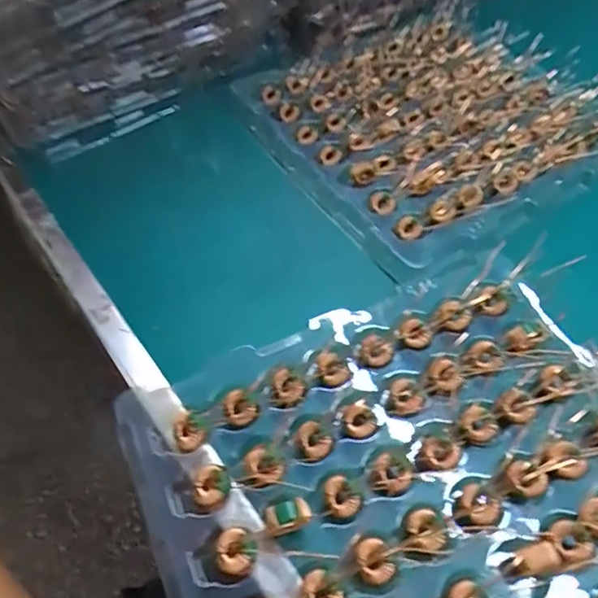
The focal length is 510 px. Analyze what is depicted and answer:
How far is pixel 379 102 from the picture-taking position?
0.51 meters

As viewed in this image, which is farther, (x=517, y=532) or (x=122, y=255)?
(x=122, y=255)

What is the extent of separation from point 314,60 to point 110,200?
268 mm

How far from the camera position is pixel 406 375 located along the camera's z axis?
0.32m

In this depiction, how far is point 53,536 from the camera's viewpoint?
934 millimetres

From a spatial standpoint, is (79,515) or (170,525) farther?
(79,515)

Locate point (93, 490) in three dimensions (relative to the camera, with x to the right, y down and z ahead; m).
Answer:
(-0.405, 0.379, 1.009)

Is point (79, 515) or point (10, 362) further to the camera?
point (10, 362)

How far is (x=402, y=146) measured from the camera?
45.5cm

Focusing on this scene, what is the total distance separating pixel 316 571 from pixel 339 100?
0.42m

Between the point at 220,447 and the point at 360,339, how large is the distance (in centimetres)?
11.3

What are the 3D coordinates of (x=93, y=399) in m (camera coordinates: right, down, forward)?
(-0.448, 0.219, 1.121)

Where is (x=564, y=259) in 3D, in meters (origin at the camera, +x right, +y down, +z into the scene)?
(0.236, -0.035, 0.445)

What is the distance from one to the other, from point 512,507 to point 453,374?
85 millimetres

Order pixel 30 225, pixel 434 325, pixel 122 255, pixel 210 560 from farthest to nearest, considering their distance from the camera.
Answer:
pixel 122 255, pixel 30 225, pixel 434 325, pixel 210 560

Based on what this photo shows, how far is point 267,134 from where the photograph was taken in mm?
506

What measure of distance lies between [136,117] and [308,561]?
0.44 meters

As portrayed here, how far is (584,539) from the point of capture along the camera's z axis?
0.25 metres

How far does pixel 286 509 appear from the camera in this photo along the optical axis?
265mm

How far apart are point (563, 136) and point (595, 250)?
0.347 feet

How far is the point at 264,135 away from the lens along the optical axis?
51.4 centimetres

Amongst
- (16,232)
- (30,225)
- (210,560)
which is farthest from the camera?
(16,232)

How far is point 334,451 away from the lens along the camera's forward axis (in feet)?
0.95
